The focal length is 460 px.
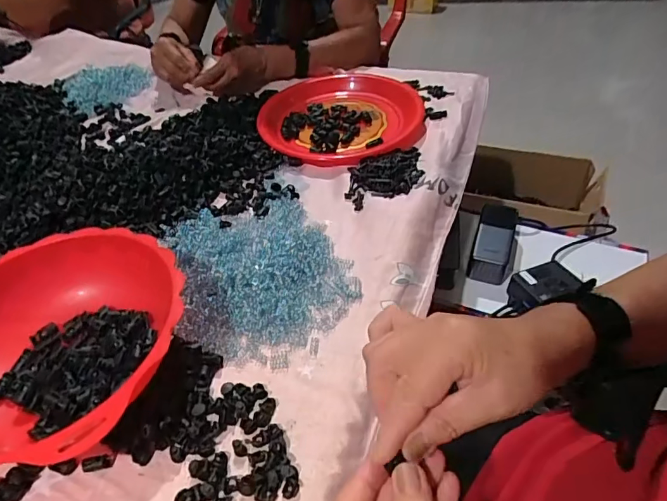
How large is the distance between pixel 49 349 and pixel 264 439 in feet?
0.794

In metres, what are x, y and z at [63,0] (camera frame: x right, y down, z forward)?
(-0.727, -0.672, 1.203)

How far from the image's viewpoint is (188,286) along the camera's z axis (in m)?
0.494

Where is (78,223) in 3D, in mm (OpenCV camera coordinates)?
(-332, -35, 585)

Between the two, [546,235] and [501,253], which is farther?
[546,235]

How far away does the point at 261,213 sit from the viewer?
596 millimetres

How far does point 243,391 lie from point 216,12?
0.951 metres

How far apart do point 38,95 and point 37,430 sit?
2.350ft

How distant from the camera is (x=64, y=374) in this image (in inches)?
16.13

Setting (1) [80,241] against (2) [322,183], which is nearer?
(1) [80,241]

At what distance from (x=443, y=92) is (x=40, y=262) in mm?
684

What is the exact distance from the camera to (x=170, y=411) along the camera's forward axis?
39.2 centimetres

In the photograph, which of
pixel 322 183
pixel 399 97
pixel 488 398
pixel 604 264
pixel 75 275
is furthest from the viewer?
pixel 399 97

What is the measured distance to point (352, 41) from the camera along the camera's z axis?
0.940 m

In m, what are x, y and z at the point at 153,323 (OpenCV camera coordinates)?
(-0.181, 0.074, 0.455)

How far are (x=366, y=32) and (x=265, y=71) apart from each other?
24.9 centimetres

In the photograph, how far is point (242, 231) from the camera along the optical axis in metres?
0.568

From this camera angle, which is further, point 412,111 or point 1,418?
point 412,111

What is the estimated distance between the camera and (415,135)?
2.306ft

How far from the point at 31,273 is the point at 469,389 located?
0.432 metres

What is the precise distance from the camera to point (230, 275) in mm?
497

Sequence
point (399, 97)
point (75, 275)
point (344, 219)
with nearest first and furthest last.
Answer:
point (75, 275), point (344, 219), point (399, 97)

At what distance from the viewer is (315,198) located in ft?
2.035
